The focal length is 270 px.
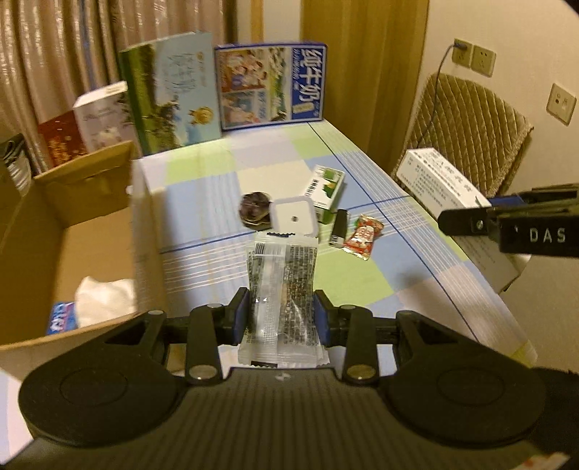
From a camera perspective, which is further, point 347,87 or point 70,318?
point 347,87

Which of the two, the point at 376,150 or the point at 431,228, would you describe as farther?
the point at 376,150

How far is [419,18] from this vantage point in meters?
0.644

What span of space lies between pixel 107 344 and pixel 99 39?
1.551 meters

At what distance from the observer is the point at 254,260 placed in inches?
5.91

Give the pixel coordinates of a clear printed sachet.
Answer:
[280, 286]

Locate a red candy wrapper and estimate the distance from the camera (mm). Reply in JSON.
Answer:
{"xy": [363, 235], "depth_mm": 390}

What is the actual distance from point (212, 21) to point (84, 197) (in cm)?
125.2

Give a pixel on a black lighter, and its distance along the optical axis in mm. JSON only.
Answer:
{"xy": [339, 228], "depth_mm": 413}

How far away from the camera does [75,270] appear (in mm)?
341

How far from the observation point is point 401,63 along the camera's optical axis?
2.523 feet

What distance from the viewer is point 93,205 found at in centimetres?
41.0

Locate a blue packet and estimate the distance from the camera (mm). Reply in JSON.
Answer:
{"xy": [62, 322], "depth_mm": 244}

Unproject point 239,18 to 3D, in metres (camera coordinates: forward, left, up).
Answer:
(1.057, 0.223, 1.080)

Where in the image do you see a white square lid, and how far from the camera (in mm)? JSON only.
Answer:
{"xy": [294, 219], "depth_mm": 384}

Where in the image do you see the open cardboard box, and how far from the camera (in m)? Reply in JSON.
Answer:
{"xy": [91, 231], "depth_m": 0.402}

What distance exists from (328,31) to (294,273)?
30.36 inches

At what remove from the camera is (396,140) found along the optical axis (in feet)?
3.325

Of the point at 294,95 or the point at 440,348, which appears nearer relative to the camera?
the point at 440,348

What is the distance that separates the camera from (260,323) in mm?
133

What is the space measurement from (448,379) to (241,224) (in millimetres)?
395

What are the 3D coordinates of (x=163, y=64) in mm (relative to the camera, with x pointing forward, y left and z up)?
(451, 251, 347)

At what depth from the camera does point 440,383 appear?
0.161ft
